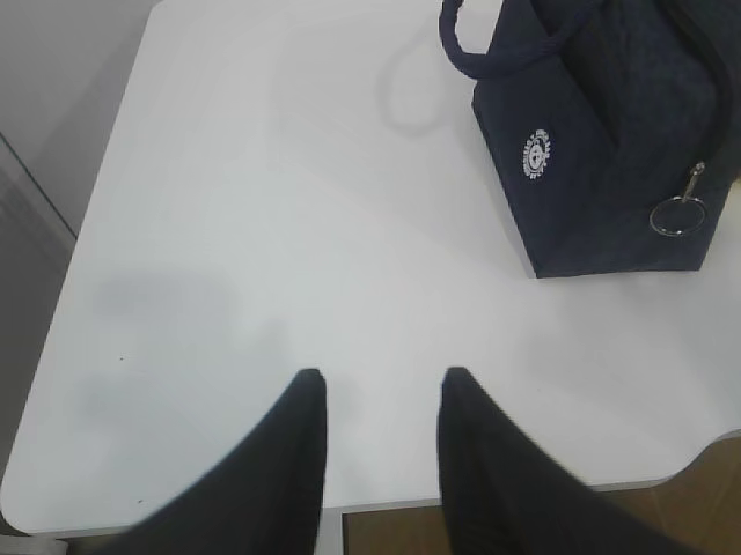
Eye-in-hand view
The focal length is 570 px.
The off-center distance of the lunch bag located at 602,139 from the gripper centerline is thirteen centimetres to the right.
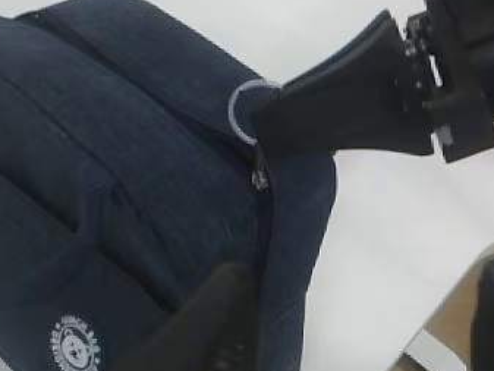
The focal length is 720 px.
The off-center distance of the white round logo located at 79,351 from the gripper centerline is fourteen centimetres to the left.
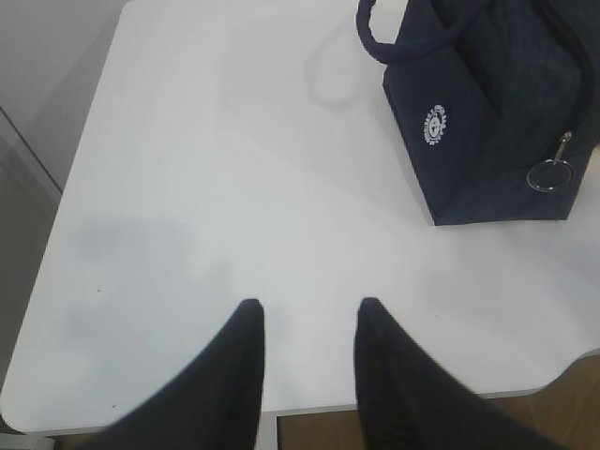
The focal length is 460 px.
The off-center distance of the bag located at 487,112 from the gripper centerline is thirteen centimetres to the right.
